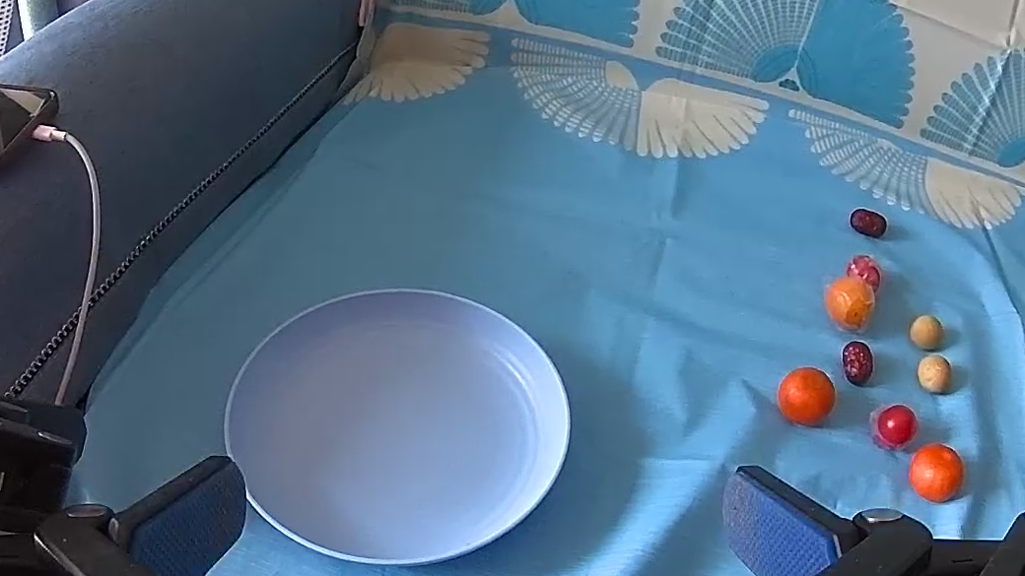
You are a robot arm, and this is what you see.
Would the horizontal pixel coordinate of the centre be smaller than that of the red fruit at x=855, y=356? yes
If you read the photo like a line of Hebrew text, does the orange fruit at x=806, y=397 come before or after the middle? before
